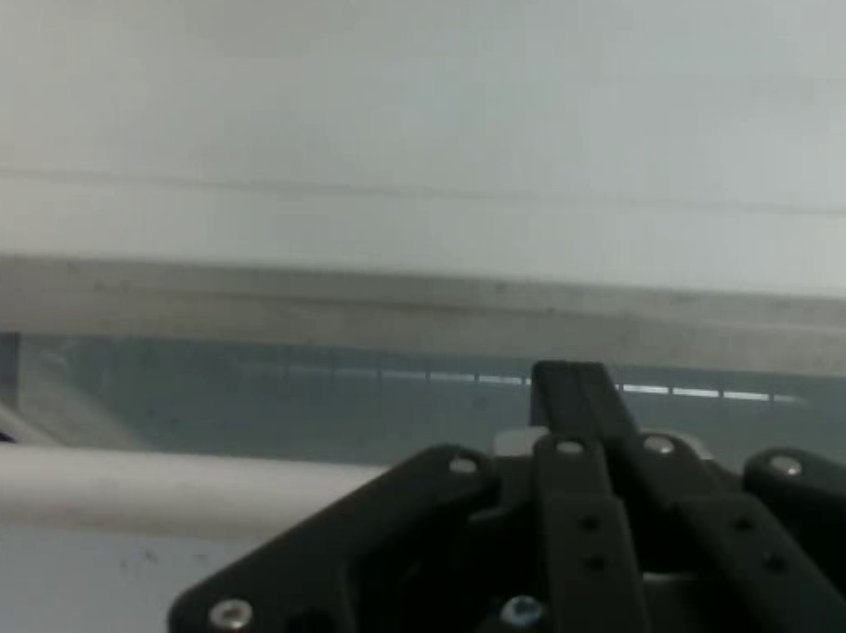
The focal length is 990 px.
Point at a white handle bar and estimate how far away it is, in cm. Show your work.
Pixel: (130, 483)
Opposite edges: (128, 532), (134, 454)
Span in the image = √((134 - 128)² + (532 - 454)²) = 78 px
True span ≈ 1.7 cm
Distance from the camera = focal length · true span / span in the image = 990 · 1.7 / 78 = 21.6 cm
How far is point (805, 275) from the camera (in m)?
0.22
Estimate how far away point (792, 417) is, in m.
0.48
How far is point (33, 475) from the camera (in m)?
0.22
